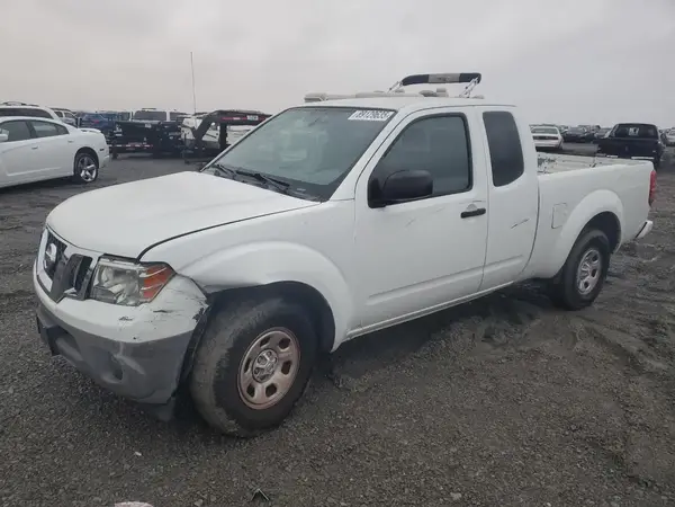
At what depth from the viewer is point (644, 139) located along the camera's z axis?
1939 centimetres

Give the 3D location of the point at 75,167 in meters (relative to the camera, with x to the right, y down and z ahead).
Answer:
(-5.59, -1.84, 12.08)

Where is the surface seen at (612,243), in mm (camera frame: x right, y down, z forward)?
(2551, -89, 5242)

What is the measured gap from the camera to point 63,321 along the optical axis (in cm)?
274

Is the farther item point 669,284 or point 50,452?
point 669,284

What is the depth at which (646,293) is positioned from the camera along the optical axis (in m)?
5.68

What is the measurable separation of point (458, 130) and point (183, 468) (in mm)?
2707

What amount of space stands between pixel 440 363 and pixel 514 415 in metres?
0.72

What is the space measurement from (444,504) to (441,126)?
2.33 meters

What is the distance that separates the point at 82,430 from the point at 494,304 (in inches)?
139

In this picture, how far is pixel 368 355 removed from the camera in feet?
13.2

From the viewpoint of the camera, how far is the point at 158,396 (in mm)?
2654

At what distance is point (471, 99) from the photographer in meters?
4.14

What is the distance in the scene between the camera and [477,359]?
4.04 metres

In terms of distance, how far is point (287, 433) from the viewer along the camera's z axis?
308 centimetres

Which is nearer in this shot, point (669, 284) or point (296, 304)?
point (296, 304)

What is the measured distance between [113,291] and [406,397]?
1.85m

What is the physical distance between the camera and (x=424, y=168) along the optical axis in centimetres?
364

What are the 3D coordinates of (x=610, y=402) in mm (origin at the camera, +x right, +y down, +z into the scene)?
(1699, 928, 3520)

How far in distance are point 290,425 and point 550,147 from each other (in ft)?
79.1
